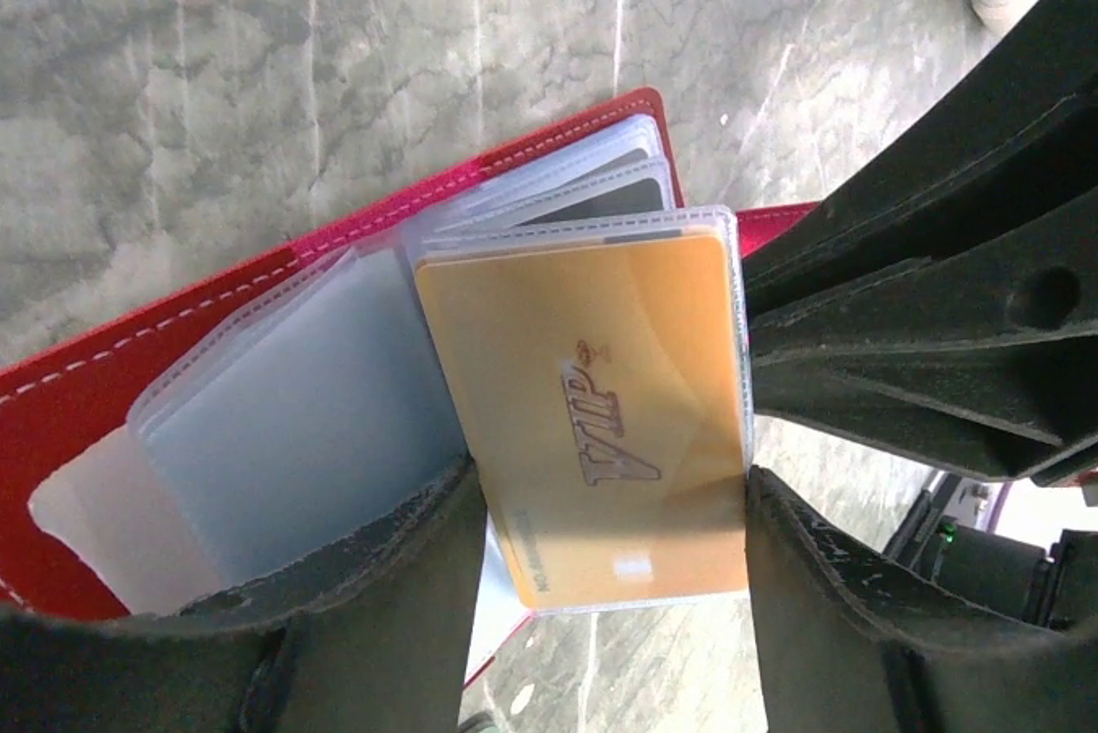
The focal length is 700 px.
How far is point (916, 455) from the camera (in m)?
0.14
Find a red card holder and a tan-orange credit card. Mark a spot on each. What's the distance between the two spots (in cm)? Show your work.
Red card holder: at (46, 405), depth ≈ 9.5 cm
Tan-orange credit card: at (582, 332), depth ≈ 12.5 cm
Gap across the image ≈ 7.1 cm
Depth gap = 12.5 − 9.5 = 3.0 cm
Straight-line distance = √(gap across the image² + depth gap²) = √(7.1² + 3.0²) = 7.7 cm
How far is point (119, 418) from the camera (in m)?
0.10
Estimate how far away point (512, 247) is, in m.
0.12
